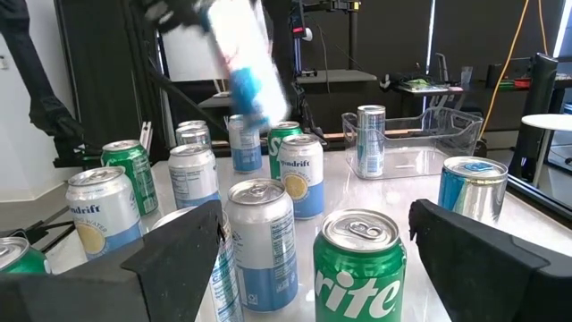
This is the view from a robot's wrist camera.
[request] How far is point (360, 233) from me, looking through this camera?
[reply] 0.195 metres
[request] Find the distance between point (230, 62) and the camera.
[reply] 0.276 metres
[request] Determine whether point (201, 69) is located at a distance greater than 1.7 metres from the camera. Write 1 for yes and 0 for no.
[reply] 1
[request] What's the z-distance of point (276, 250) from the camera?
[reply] 0.260 metres
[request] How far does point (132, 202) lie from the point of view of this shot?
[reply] 0.347 metres
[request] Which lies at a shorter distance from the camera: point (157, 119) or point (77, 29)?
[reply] point (157, 119)
